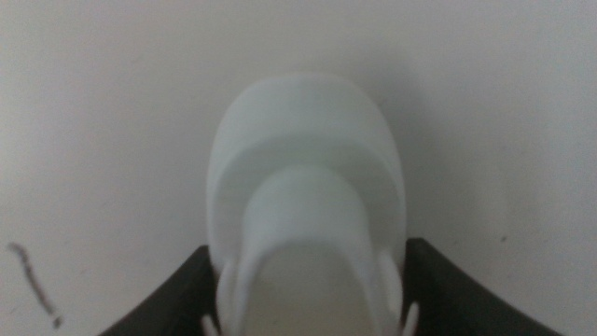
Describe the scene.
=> A blurry, pale, rounded object sits at the centre, with dark gripper parts on both sides at the bottom. The background is a plain light grey surface with a short dark mark at the lower left and a few faint specks.
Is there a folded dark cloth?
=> No, none is visible.
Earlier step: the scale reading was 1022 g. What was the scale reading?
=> 1022 g
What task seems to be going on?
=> The gripper seems to be grasping or handling a pale, rounded object.
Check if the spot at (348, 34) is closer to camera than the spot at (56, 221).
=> yes
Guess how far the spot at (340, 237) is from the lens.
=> 0.098 meters or so.
